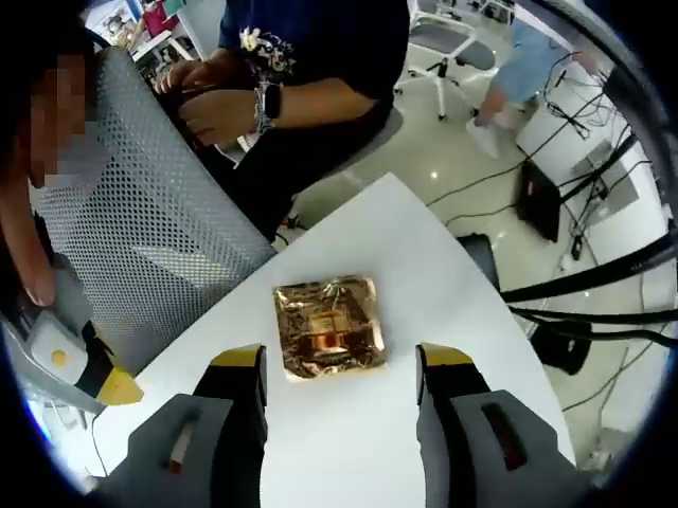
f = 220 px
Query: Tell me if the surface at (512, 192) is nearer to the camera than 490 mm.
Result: nope
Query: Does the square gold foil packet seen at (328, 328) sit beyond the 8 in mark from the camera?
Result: nope
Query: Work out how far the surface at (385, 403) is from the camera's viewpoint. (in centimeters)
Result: 11.2 cm
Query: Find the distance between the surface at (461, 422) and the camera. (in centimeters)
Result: 4.4 cm
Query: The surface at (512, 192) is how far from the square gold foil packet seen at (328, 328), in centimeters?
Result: 127.2 cm
